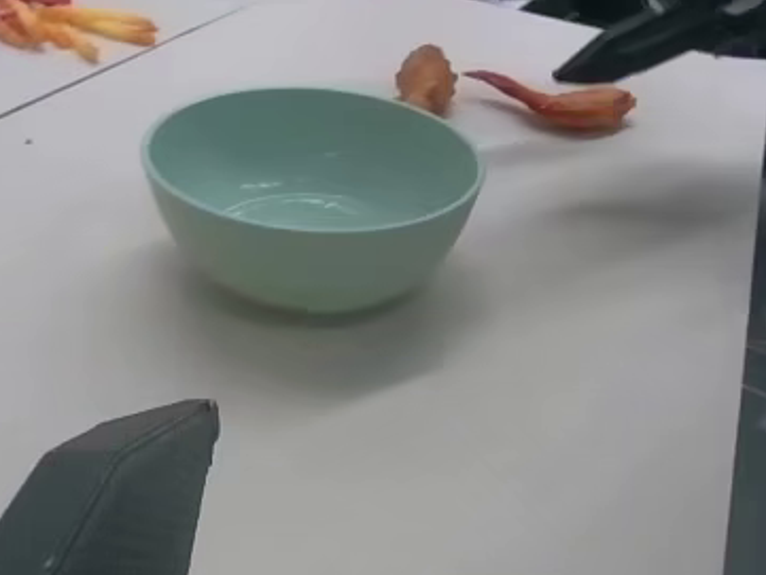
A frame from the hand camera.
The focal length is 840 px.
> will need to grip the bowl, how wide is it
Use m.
0.11
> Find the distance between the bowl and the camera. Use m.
0.37
